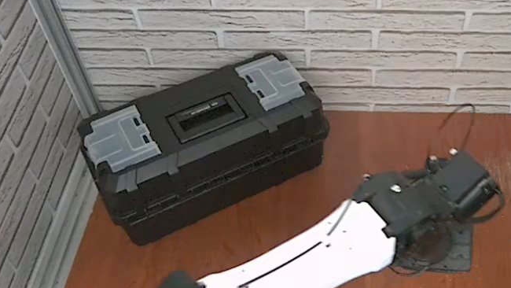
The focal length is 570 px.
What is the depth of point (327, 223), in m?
0.541
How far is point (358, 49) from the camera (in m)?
1.142
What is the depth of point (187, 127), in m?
0.972
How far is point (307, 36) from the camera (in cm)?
111.6
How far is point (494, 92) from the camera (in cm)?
121.8
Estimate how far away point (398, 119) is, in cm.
123.9
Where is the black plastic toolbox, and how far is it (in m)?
(251, 131), 0.980 m
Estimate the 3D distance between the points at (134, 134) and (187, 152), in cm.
9.8
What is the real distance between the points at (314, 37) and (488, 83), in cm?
38.3
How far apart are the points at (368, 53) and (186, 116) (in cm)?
38.5
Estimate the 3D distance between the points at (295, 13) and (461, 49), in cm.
33.9
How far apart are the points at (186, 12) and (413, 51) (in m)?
0.445
